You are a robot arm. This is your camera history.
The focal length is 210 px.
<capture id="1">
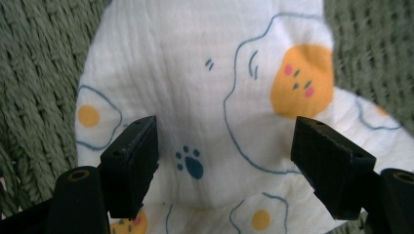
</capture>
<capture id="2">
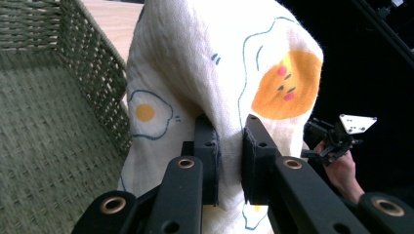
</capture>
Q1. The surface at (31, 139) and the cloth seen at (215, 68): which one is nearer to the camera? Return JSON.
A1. {"estimate": "cloth seen at (215, 68)"}

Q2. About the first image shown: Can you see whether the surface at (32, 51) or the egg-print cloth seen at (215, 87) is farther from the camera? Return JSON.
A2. {"estimate": "surface at (32, 51)"}

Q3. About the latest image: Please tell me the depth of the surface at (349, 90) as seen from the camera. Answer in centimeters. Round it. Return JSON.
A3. {"estimate_cm": 104}

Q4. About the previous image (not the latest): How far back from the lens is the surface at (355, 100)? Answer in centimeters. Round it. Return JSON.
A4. {"estimate_cm": 11}

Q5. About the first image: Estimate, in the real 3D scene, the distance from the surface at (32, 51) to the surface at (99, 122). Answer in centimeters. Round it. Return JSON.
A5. {"estimate_cm": 6}

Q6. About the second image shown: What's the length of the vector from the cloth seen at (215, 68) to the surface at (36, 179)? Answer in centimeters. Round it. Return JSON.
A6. {"estimate_cm": 25}

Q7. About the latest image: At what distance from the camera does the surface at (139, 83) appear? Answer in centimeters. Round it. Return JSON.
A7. {"estimate_cm": 11}

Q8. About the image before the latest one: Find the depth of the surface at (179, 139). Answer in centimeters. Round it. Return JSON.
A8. {"estimate_cm": 10}

